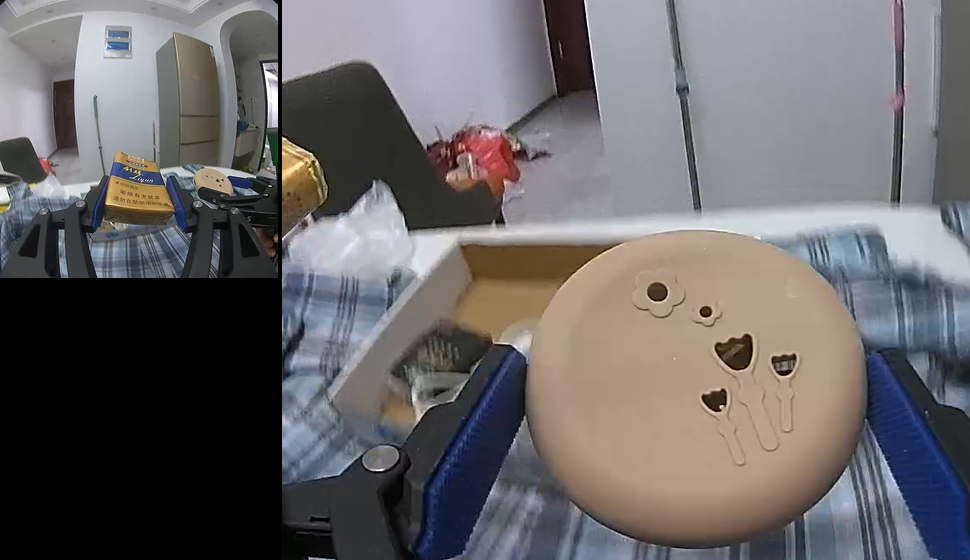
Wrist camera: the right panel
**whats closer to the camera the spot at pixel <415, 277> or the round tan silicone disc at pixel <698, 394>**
round tan silicone disc at pixel <698, 394>

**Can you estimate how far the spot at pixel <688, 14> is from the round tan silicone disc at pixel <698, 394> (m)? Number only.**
1.317

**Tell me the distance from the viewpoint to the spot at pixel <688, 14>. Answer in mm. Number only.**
1216

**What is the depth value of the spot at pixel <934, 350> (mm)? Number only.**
259

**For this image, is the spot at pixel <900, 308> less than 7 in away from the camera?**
No

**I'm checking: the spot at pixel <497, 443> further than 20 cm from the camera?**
No

